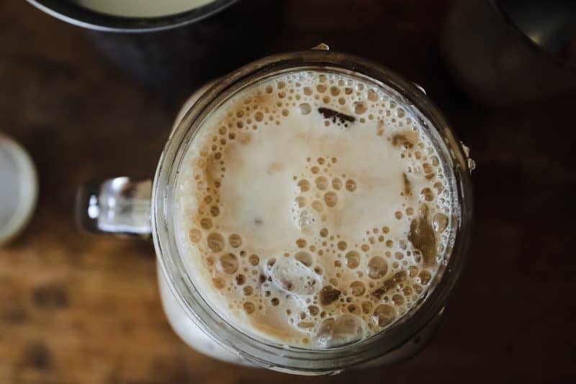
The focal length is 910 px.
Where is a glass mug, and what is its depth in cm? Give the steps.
Pixel: (181, 289)
Endpoints: (80, 223), (469, 229)
Size in the image = √((469 − 80)² + (229 − 223)²) = 389 px
Actual size ≈ 9.6 cm
Depth = focal length × actual size / size in the image = 910 × 9.6 / 389 = 22.5 cm
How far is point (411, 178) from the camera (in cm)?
22.7
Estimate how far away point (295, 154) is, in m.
0.226
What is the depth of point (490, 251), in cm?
29.2
